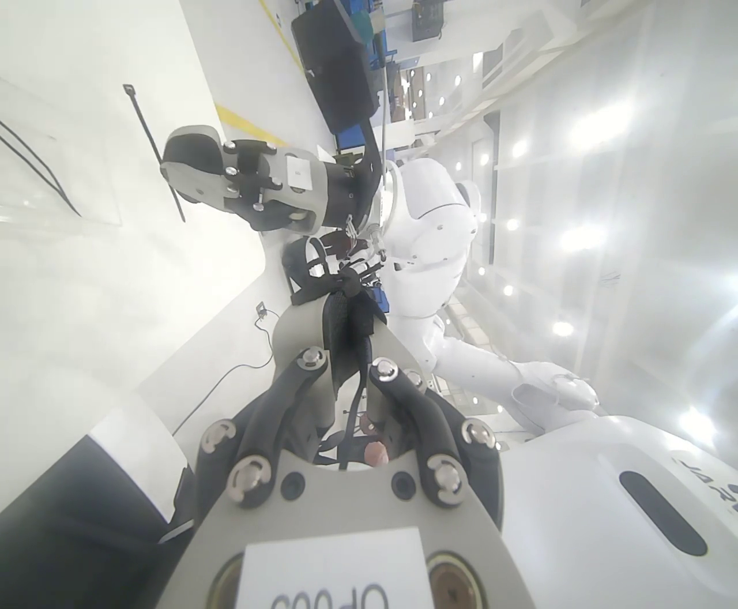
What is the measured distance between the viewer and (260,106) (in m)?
2.362

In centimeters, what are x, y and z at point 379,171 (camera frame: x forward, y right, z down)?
(19.9, 1.9, -10.2)

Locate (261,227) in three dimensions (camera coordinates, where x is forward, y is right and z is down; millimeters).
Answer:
(217, -79, -63)

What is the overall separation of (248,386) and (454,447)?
1800 mm

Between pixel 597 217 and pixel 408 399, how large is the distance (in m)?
5.105

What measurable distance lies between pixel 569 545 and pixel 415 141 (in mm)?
7359

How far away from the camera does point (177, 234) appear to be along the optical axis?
37.6 cm

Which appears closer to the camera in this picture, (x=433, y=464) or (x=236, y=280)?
(x=433, y=464)

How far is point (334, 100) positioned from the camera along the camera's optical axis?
13.6 centimetres

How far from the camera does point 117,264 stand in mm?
284

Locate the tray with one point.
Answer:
(34, 172)

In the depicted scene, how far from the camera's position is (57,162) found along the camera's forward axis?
0.241 metres

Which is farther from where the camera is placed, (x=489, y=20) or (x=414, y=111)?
(x=414, y=111)

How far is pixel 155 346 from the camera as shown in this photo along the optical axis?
1.050 feet

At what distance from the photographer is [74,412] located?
23.0 centimetres

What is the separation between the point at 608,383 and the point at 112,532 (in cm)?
542.6

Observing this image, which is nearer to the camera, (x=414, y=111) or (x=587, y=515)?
(x=587, y=515)

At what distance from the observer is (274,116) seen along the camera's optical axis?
2663mm
